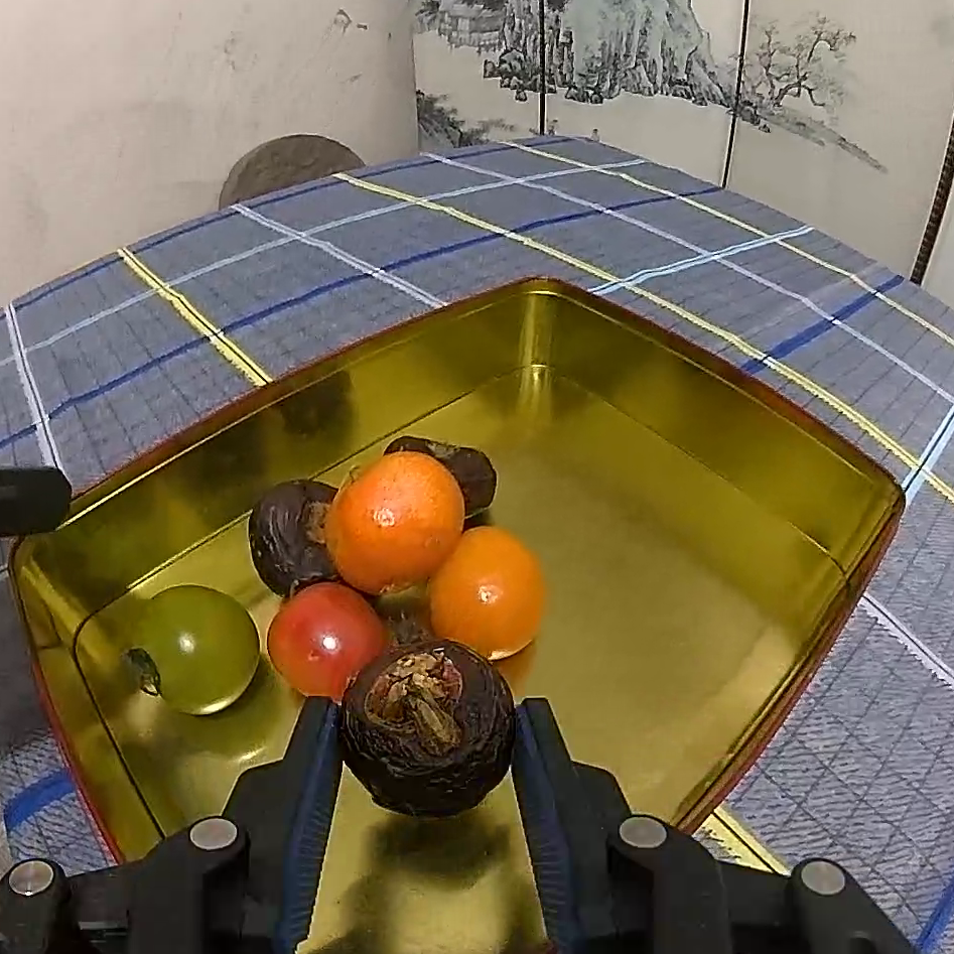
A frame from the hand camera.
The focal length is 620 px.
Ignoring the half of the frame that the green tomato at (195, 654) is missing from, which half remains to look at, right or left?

Left

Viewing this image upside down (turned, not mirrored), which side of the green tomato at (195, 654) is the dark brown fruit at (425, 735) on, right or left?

Left

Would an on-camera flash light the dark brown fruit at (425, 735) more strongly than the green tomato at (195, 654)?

Yes

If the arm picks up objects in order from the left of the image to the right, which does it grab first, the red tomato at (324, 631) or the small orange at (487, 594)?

The red tomato

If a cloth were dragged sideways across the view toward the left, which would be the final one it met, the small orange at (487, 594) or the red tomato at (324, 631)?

The red tomato

